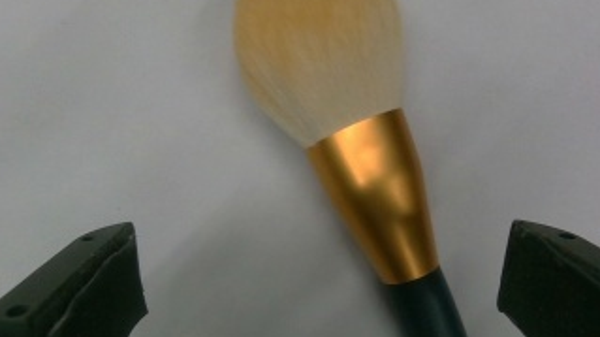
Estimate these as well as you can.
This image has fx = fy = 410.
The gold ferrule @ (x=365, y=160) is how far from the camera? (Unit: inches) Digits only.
4.3

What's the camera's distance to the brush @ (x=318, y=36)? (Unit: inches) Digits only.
3.9

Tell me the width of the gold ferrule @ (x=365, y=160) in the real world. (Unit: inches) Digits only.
0.9

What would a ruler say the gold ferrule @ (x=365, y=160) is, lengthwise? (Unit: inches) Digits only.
1.8

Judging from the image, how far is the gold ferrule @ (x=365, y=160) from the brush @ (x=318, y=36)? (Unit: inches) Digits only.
1.3

